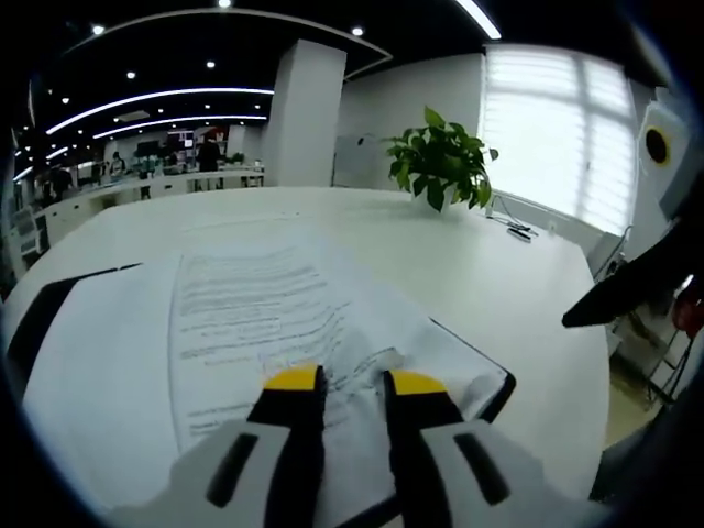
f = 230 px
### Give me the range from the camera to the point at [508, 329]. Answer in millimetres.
185

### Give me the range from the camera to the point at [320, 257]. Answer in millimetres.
268

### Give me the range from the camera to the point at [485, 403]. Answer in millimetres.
102

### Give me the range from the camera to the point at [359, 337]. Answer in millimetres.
147

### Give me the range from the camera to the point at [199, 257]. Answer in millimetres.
225

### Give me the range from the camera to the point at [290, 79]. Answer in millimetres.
2007

